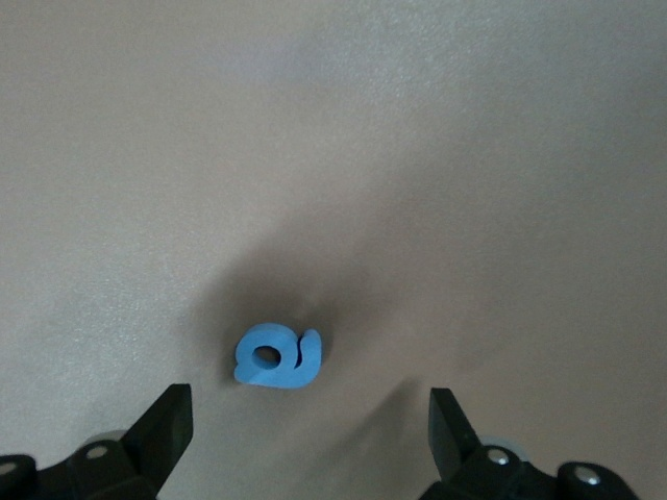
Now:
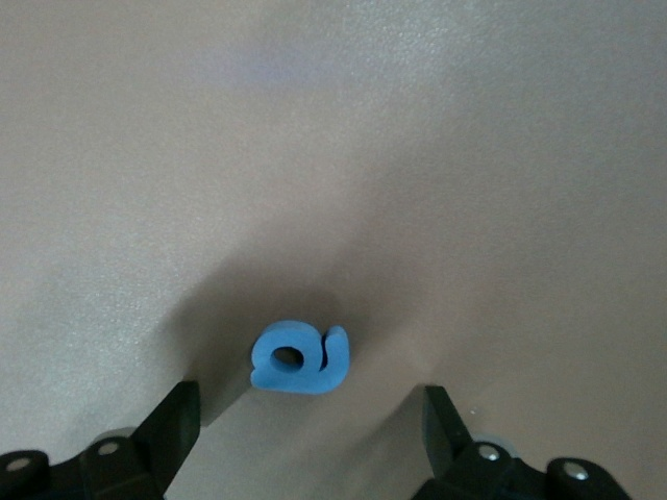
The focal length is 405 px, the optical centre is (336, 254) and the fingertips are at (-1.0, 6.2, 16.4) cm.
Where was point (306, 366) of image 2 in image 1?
[283, 363]
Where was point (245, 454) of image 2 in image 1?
[228, 442]
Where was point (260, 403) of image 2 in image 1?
[242, 396]
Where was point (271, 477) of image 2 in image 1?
[252, 464]
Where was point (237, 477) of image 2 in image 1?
[220, 463]
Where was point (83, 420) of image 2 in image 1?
[85, 407]
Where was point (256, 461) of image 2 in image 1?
[238, 449]
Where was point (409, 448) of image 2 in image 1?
[393, 441]
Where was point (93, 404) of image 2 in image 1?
[94, 393]
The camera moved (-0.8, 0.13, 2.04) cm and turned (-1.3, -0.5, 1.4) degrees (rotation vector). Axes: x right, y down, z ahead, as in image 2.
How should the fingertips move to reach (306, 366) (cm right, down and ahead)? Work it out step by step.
Match in image 1: (283, 363)
Lens distortion: small
With the camera's turn undone = (283, 363) rotated by (1.3, 0.5, -1.4) degrees = (289, 354)
Disparity in x = 289 - 306 = -17 px
Pixels from centre = 289 - 336 = -47 px
Depth = (focal length × move right - pixels from centre × move ahead) / disparity = (405 × (-0.8) - (-47) × 2.04) / (-17) = (-324 - (-95.88)) / (-17) = -228.12 / (-17) = 13.4 cm
Right of the camera = (x - centre x) × depth / focal length = (306 - 336) × 13.4 / 405 = -1.0 cm
Down from the camera = (y - centre y) × depth / focal length = (366 - 254) × 13.4 / 405 = 3.7 cm
Offset = (right, down, depth) - fingertips = (-1.0, 3.7, 13.4) - (-1.0, 6.2, 16.4) = (0.0, -2.5, -3.0) cm
Is that point where the fingertips would close? no
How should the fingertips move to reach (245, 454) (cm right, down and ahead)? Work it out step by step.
Match in image 1: (228, 442)
Lens distortion: small
With the camera's turn undone = (228, 442) rotated by (1.3, 0.5, -1.4) degrees = (237, 433)
Disparity in y = 433 - 454 = -21 px
Pixels from centre = 433 - 254 = 179 px
Depth = (focal length × move down - pixels from centre × move ahead) / disparity = (405 × 0.13 - 179 × 2.04) / (-21) = (52.65 - 365.16) / (-21) = -312.51 / (-21) = 14.9 cm
Right of the camera = (x - centre x) × depth / focal length = (245 - 336) × 14.9 / 405 = -3.3 cm
Down from the camera = (y - centre y) × depth / focal length = (454 - 254) × 14.9 / 405 = 7.4 cm
Offset = (right, down, depth) - fingertips = (-3.3, 7.4, 14.9) - (-1.0, 6.2, 16.4) = (-2.3, 1.2, -1.5) cm
Is that point where the fingertips would close? maybe
